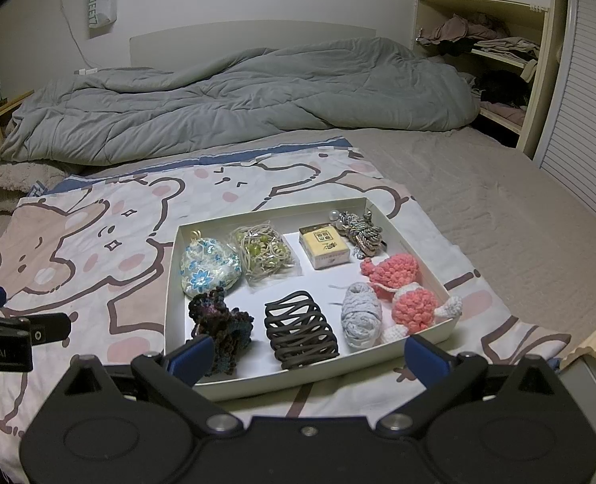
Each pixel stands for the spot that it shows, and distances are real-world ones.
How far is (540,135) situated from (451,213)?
0.69 metres

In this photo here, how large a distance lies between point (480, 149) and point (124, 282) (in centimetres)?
107.8

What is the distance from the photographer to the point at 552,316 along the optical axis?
1.101 ft

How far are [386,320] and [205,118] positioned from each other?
78.3 centimetres

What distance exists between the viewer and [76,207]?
22.57 inches

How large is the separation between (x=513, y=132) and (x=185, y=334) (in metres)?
1.28

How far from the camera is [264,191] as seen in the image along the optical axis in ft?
1.98

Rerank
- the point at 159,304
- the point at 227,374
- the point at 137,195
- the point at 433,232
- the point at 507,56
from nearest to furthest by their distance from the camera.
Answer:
the point at 227,374 → the point at 159,304 → the point at 433,232 → the point at 137,195 → the point at 507,56

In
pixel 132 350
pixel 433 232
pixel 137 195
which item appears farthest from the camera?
pixel 137 195

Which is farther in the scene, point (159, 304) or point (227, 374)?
point (159, 304)

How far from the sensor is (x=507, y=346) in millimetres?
273

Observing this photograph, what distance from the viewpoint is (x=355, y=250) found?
17.62 inches

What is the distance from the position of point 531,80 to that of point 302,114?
2.872 feet

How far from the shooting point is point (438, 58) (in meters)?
1.21

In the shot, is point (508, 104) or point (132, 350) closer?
point (132, 350)

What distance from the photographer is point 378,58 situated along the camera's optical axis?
108.6cm

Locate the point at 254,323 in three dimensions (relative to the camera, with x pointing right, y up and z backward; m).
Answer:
(-0.054, -0.098, -0.349)

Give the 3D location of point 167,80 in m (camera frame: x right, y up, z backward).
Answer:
(-0.512, 0.640, -0.963)

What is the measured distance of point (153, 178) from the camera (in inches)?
25.38

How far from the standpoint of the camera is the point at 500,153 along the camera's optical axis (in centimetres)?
84.2

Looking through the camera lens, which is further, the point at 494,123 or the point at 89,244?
the point at 494,123

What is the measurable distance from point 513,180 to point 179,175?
35.91 inches

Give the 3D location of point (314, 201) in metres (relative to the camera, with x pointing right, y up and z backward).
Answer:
(0.030, 0.077, -0.564)
